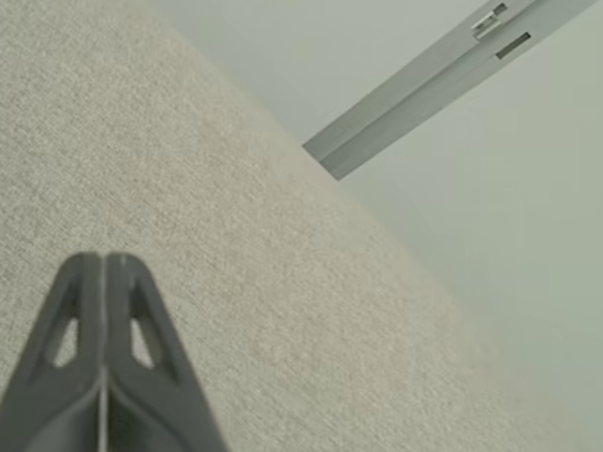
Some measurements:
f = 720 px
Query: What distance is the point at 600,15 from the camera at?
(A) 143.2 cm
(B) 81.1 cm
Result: B
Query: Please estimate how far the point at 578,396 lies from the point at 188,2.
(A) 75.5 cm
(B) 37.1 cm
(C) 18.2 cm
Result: A
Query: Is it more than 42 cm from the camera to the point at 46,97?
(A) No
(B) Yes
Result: A
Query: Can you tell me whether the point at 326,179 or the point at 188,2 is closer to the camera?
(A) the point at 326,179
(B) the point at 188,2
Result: A
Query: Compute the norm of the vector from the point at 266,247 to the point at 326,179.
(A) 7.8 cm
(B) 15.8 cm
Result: B
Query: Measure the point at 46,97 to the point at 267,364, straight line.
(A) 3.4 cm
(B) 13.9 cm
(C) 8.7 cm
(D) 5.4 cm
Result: B
